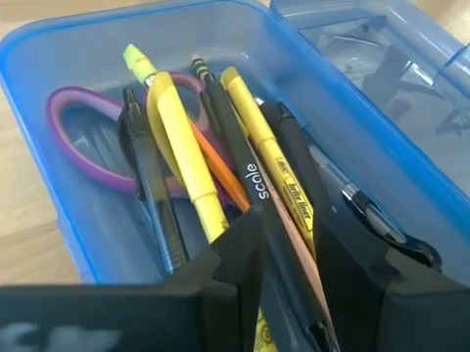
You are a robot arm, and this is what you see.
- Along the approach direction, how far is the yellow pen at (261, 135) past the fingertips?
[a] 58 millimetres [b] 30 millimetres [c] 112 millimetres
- [a]
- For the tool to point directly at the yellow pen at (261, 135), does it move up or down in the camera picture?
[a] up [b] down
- [a]
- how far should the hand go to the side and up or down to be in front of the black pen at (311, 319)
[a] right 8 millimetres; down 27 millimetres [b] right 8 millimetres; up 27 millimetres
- [a]
